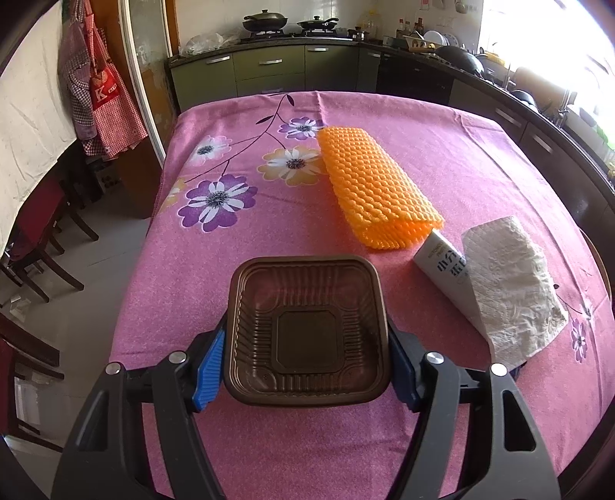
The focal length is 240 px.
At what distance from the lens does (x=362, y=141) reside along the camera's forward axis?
0.20 meters

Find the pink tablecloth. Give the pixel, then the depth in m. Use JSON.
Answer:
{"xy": [268, 238], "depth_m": 0.167}

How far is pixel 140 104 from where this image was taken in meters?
0.67

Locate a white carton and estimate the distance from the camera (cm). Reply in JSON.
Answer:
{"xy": [442, 265], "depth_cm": 12.2}

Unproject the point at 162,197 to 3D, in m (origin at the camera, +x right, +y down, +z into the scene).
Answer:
(-0.165, -0.064, 0.233)

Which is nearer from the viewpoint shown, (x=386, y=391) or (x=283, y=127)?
(x=386, y=391)

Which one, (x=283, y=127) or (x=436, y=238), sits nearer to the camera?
(x=436, y=238)

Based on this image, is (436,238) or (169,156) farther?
(169,156)

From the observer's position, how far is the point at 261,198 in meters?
0.19

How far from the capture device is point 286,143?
0.25 meters

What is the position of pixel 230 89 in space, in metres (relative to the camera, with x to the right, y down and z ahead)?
(-0.484, -1.049, 1.210)

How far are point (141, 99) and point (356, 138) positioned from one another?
100.8cm

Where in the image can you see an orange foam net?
[374, 188]

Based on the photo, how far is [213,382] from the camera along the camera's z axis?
0.07m

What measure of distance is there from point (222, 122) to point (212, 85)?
4.300 ft

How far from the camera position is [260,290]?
11.8 cm

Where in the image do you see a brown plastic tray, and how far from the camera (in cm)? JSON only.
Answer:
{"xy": [307, 330], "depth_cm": 11.3}

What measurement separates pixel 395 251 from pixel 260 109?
280mm

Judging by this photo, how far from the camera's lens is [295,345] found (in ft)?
0.36

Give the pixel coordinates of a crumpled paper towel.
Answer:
[511, 288]

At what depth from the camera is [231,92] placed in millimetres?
1227

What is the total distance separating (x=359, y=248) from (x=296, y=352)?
0.09 meters
